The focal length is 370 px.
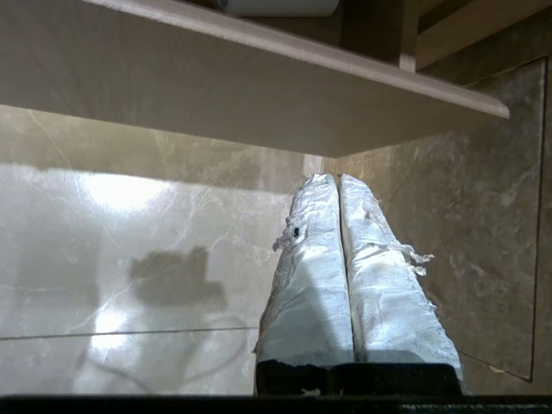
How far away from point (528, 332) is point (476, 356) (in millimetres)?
65

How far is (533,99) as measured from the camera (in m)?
0.308

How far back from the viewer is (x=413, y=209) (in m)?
0.444

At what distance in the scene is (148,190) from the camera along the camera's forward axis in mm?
599

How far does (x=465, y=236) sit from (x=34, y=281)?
0.568m

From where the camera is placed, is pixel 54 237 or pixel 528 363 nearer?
pixel 528 363

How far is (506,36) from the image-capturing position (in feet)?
1.108

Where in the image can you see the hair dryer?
(279, 6)

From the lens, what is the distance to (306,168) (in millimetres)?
706

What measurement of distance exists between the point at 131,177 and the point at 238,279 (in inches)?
9.43

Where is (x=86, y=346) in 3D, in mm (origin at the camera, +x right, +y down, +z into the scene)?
(-279, 206, 565)

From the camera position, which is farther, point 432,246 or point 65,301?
point 65,301

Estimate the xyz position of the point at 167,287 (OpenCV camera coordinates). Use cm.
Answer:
(-17.3, 12.8, 60.6)

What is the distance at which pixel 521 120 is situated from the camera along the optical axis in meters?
0.317

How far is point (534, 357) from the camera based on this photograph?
0.963 feet

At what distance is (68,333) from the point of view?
55.8 cm

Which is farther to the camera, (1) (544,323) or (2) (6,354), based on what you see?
(2) (6,354)

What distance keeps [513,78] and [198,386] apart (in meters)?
0.618
